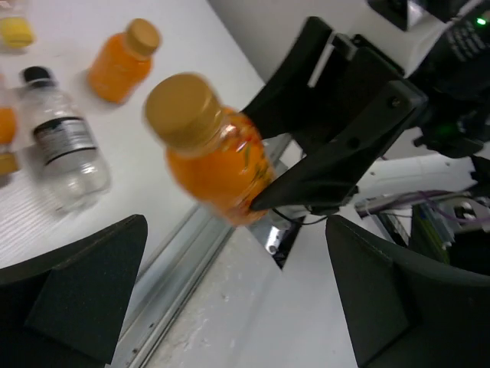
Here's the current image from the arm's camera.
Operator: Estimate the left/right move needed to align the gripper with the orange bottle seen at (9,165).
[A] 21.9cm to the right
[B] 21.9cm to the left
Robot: [B] 21.9cm to the left
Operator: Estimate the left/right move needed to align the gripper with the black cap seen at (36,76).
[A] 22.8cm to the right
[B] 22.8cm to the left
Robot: [B] 22.8cm to the left
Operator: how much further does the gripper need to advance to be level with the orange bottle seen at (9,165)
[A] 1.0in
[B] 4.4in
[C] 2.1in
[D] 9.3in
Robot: [B] 4.4in
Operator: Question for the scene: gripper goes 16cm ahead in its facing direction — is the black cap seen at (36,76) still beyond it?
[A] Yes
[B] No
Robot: [A] Yes
